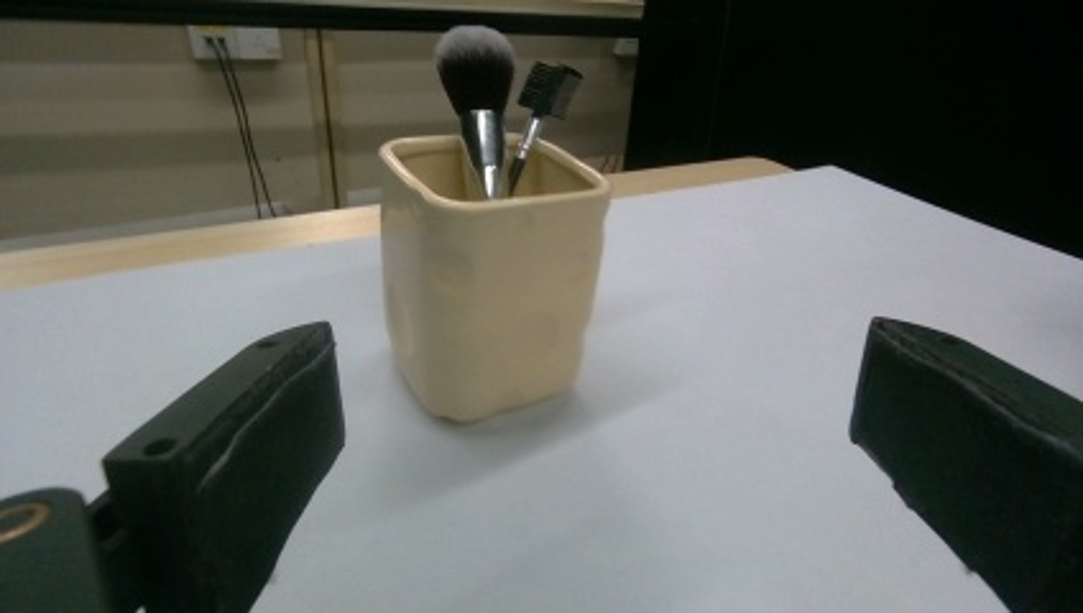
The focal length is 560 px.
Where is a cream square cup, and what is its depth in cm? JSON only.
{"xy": [491, 261], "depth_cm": 20.5}
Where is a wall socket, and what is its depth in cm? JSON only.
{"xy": [254, 44], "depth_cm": 117.6}
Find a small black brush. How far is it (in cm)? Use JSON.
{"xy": [476, 54], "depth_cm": 23.7}
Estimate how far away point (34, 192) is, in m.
1.089
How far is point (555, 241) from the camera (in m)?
0.216
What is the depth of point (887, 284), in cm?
41.8
